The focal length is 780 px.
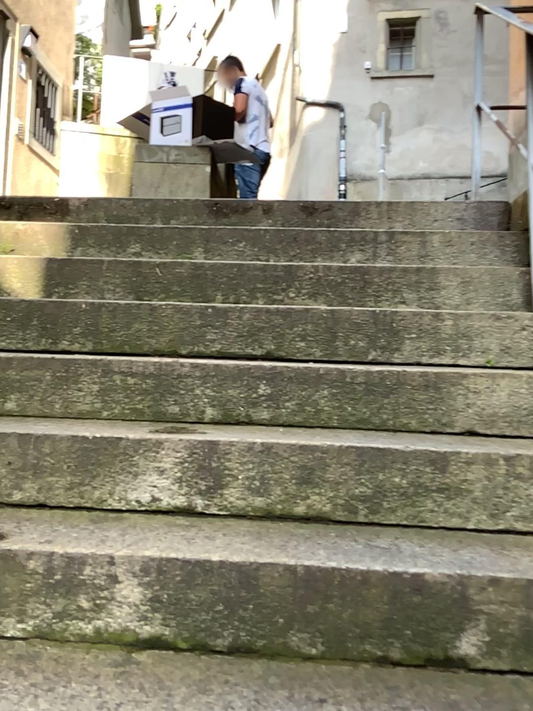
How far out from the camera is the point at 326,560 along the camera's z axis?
1.38 metres

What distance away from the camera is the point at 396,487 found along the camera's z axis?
168 centimetres

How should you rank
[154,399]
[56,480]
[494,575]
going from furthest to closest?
[154,399] → [56,480] → [494,575]

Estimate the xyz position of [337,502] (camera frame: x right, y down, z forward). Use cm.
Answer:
(15, 31, 168)

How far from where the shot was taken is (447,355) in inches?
87.1

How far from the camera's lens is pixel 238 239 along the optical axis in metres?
2.93

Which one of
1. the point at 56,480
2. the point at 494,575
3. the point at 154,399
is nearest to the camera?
the point at 494,575

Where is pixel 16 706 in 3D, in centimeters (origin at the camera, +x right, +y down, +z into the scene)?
(-36, 51, 116)

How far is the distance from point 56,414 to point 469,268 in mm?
1477

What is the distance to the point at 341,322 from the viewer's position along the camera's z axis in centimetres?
239

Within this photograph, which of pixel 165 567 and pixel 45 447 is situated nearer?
pixel 165 567

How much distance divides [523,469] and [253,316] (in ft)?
3.37

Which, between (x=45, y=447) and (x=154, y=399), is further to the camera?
(x=154, y=399)

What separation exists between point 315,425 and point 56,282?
3.70 ft

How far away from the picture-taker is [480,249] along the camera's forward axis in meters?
2.76

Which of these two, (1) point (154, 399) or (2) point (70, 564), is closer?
(2) point (70, 564)

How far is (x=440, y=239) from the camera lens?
2.86 m

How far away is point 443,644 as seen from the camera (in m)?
1.36

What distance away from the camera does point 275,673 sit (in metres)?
1.30

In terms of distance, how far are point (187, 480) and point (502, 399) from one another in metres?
0.85

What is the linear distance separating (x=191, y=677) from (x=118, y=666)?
0.13m

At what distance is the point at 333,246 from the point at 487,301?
64 centimetres

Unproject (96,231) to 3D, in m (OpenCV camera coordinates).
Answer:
(-0.67, -0.49, 3.02)
